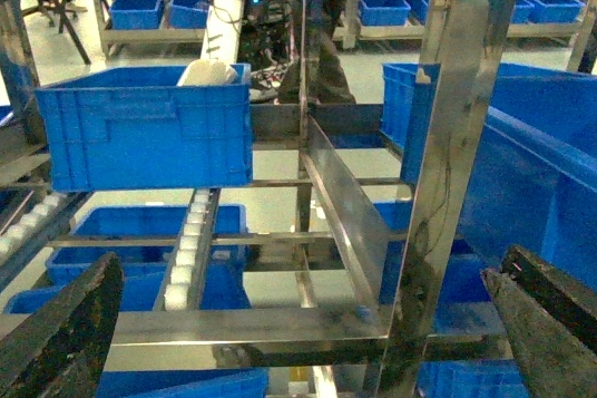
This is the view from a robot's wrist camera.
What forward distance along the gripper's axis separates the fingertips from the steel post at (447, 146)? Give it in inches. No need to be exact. 8 in
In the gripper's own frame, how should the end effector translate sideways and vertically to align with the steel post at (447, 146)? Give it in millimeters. Right by 115 mm, down by 78 mm
